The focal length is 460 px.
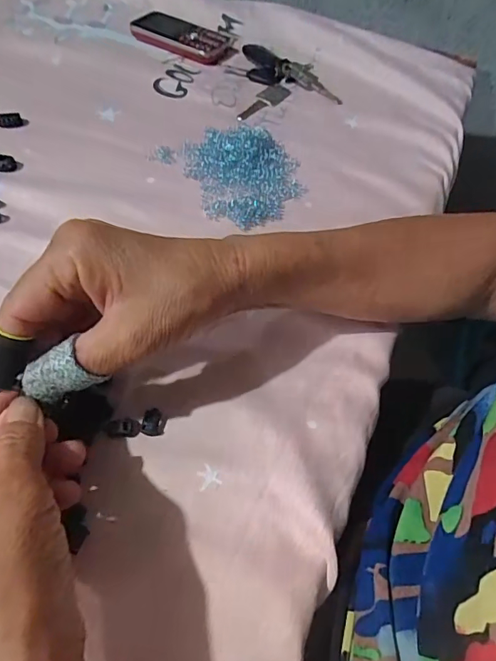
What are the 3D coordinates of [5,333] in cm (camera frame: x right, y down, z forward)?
(-11.5, 0.1, 22.8)

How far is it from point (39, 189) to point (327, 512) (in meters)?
0.342

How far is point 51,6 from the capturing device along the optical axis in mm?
606

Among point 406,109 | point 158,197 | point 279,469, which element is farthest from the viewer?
point 406,109

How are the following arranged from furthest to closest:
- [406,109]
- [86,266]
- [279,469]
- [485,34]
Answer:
[485,34] > [406,109] > [279,469] > [86,266]

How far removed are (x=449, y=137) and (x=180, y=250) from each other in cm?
35.3

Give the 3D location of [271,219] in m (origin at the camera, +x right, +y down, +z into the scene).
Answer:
(0.020, -0.093, 0.383)

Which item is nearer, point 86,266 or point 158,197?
point 86,266

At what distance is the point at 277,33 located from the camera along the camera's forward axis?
556 mm

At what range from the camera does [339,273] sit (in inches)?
10.80

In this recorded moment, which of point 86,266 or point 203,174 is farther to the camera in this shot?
point 203,174

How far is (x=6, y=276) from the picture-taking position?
1.137 feet

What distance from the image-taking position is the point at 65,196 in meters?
0.394

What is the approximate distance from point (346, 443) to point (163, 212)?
240 millimetres

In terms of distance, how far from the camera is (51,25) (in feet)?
1.883

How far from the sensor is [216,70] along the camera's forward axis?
0.513 metres

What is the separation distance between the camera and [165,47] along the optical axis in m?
0.539

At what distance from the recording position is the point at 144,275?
22.5 centimetres

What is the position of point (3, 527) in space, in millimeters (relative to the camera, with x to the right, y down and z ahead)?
(-88, 71, 174)

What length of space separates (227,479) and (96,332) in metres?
0.107

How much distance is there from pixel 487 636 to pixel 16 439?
0.668ft

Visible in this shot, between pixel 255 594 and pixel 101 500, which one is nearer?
pixel 255 594

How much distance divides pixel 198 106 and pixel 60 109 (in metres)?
0.137
